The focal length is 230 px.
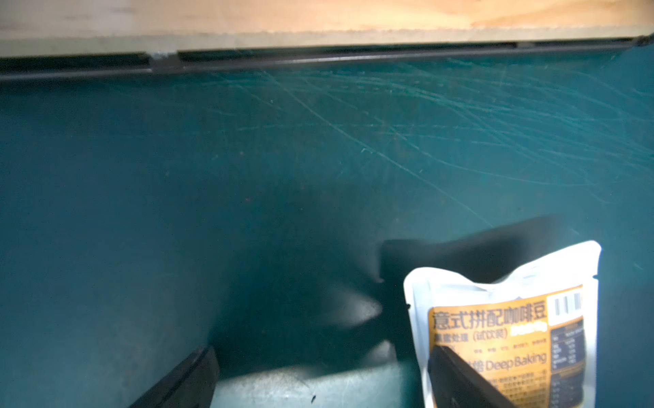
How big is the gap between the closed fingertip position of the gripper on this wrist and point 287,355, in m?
0.02

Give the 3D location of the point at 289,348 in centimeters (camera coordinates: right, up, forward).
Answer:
(-1.5, -5.5, 10.1)

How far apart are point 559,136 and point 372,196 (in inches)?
3.98

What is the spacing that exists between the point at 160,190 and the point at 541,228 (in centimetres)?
17.7

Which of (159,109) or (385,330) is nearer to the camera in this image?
(159,109)

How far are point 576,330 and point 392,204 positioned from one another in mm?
93

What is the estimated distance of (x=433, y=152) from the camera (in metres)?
0.10

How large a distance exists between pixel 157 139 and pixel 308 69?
0.210ft

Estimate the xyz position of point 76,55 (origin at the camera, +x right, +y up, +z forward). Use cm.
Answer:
(-8.3, 5.1, 7.6)

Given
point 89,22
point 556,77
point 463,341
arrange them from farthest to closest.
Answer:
point 556,77 → point 463,341 → point 89,22

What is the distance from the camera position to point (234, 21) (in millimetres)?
76

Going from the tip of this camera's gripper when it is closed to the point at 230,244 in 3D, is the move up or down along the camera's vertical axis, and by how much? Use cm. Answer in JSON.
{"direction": "up", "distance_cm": 3.9}

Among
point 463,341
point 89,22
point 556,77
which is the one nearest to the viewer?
point 89,22

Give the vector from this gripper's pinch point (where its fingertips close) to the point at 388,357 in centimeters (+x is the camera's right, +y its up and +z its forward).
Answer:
(3.1, -1.3, 1.4)

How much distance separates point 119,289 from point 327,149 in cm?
9.8

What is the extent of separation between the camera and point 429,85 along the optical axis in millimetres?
102

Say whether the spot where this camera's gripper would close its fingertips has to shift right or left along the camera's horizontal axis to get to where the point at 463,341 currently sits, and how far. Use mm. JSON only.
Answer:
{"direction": "right", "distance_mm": 55}

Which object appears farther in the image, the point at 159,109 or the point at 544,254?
the point at 544,254

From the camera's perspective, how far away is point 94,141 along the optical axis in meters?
0.08

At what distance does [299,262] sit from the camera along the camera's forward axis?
0.325ft

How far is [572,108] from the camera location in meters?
0.11

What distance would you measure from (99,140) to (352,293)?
0.11 m

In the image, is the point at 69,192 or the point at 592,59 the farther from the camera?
the point at 592,59

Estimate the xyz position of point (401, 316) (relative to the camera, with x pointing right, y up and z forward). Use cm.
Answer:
(3.7, -4.5, 10.8)

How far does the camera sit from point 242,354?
0.10 meters

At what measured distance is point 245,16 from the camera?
0.08 meters

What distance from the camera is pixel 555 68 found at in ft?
0.36
